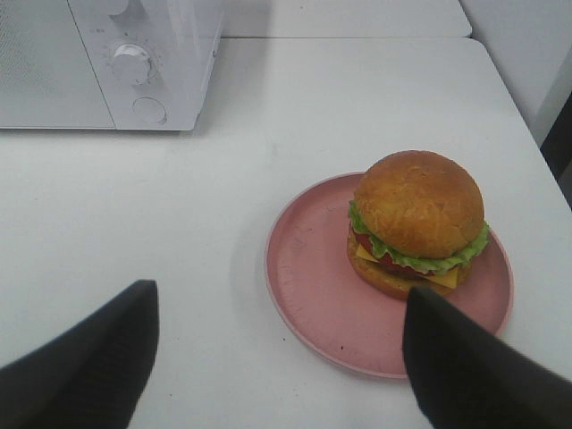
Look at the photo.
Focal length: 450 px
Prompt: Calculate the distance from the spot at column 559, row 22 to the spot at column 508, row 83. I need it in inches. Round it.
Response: 5 inches

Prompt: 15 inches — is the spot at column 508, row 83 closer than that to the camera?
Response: No

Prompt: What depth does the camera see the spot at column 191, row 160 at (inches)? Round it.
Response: 20 inches

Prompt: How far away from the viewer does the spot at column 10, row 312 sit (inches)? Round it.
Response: 15 inches

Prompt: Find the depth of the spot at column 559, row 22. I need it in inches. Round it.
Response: 20 inches

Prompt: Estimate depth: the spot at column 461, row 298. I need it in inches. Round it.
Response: 15 inches

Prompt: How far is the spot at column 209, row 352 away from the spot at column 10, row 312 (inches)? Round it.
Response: 7 inches

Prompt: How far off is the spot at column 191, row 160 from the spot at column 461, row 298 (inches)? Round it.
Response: 12 inches

